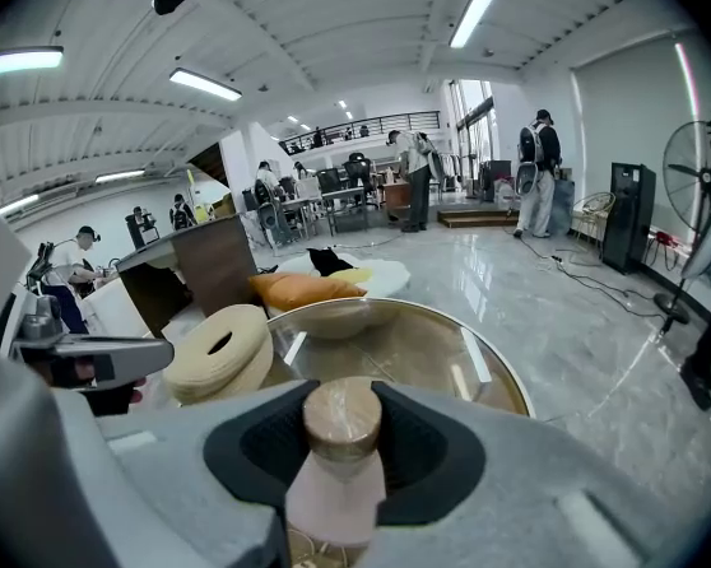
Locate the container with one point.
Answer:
(337, 469)

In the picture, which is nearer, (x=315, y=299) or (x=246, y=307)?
(x=246, y=307)

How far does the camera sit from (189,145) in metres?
3.03

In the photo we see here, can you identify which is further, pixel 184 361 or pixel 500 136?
pixel 500 136

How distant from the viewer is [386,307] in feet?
1.60

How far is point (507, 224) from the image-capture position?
263.3 centimetres

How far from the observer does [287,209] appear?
340.7cm

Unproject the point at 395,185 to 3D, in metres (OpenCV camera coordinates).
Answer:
(0.664, -1.616, 2.947)

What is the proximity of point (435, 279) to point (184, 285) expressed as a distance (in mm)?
1981

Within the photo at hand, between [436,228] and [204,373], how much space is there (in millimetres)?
3223

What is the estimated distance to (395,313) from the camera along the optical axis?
47.5cm

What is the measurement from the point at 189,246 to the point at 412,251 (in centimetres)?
198.9

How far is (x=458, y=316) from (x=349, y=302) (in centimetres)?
82.0

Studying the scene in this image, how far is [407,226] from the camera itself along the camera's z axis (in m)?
2.89

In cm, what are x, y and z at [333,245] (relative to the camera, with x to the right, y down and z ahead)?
(-33.4, -58.7, 285.7)

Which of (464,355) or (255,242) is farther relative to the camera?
(255,242)

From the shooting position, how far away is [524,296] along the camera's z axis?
1081 mm

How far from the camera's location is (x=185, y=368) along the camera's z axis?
8.73 inches
